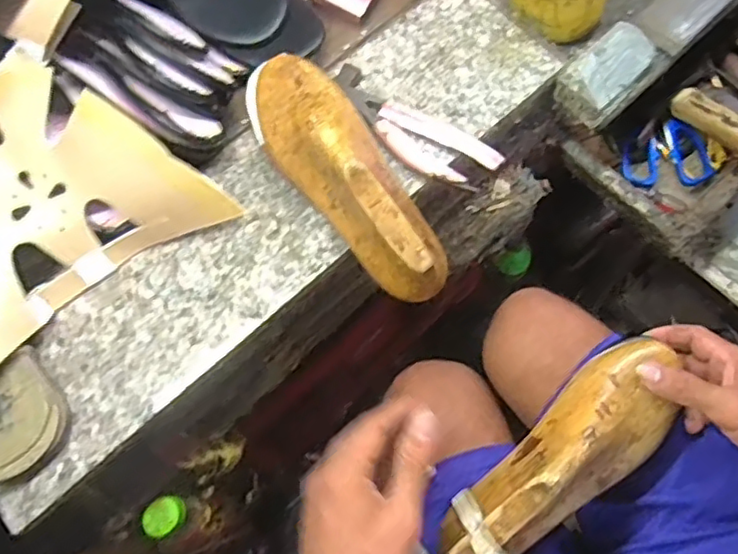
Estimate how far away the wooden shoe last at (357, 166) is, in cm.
49.5
